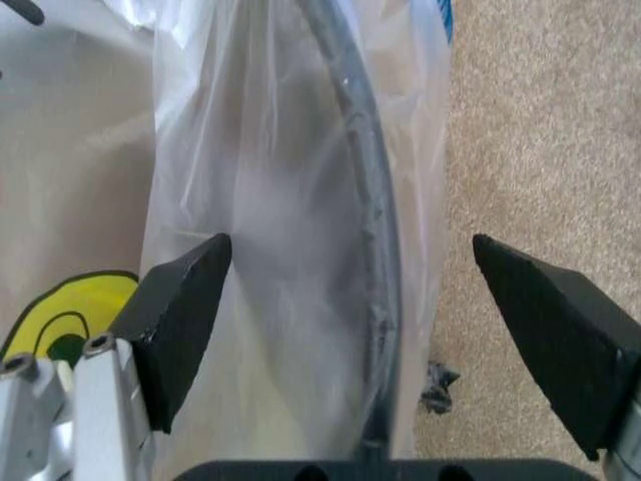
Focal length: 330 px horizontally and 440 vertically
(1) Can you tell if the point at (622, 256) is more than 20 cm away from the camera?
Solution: yes
